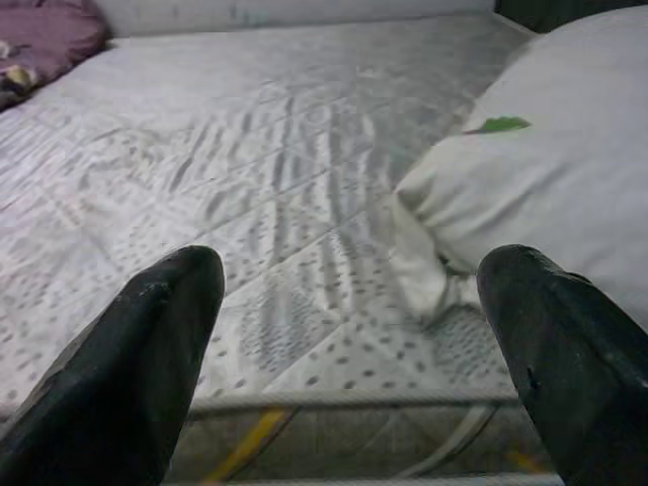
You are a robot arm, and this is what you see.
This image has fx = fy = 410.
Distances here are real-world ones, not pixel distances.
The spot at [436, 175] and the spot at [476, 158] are three centimetres apart.
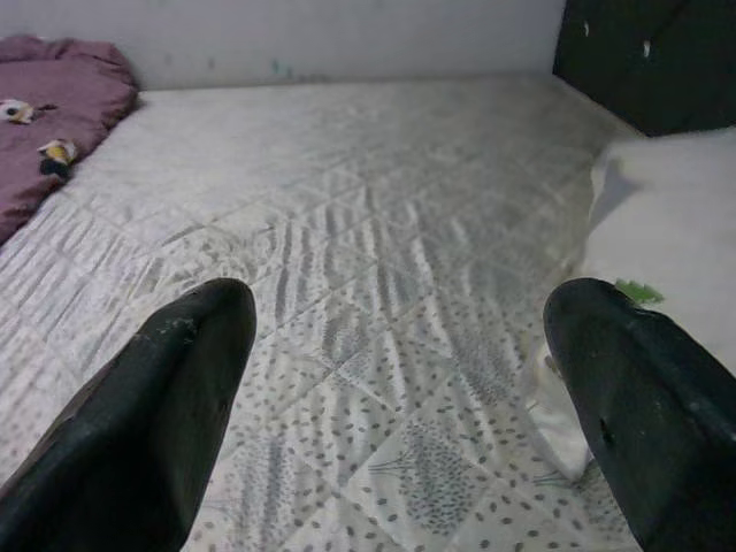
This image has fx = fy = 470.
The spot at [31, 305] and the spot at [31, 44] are ninety-nine centimetres apart.
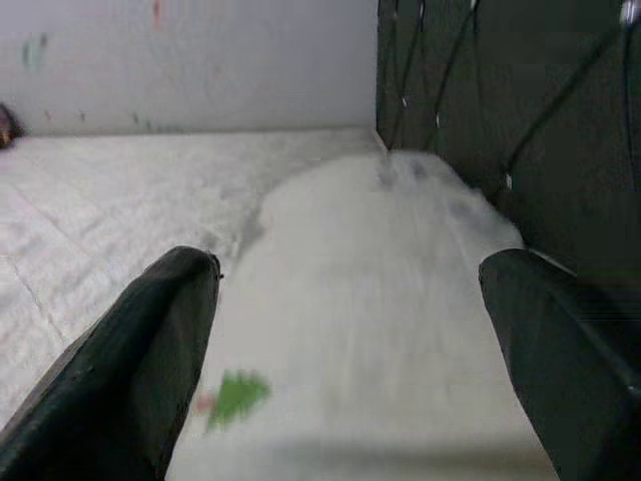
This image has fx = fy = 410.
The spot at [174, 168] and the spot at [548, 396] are one hundred eight centimetres apart.
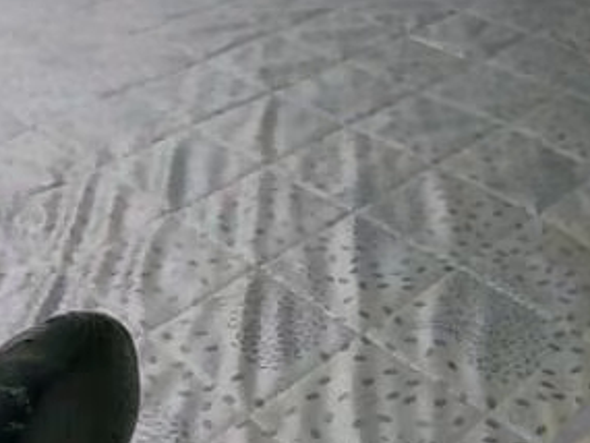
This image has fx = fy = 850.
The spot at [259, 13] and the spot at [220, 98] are eighteen centimetres apart.
